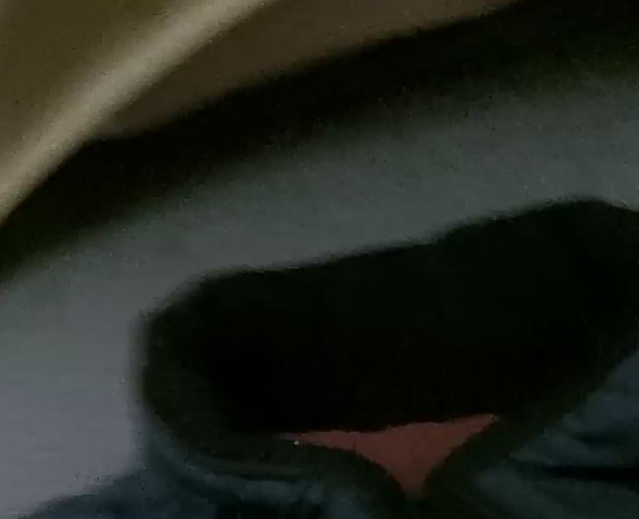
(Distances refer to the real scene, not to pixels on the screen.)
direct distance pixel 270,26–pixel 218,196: 8.8 centimeters
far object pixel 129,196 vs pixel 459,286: pixel 129,196
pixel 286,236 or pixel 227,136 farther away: pixel 227,136
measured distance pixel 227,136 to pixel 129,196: 5.7 centimeters
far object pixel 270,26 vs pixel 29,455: pixel 270,26
